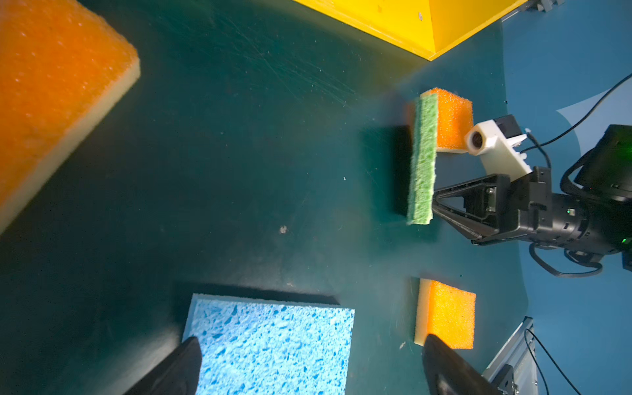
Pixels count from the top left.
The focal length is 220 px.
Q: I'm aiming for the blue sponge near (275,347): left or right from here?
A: Left
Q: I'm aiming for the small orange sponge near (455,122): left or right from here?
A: Right
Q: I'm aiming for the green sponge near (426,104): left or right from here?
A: Right
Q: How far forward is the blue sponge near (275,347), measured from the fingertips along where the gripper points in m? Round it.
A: 0.03 m
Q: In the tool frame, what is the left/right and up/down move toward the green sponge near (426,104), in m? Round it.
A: Right: 0.13 m; up: 0.08 m
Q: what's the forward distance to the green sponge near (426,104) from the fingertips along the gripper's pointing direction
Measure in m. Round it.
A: 0.21 m
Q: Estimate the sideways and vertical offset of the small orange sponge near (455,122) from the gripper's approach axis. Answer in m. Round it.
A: Right: 0.20 m; up: 0.06 m
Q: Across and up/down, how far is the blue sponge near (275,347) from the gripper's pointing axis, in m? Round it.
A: Left: 0.02 m; down: 0.05 m
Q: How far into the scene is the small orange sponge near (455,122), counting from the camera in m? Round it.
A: 0.30 m
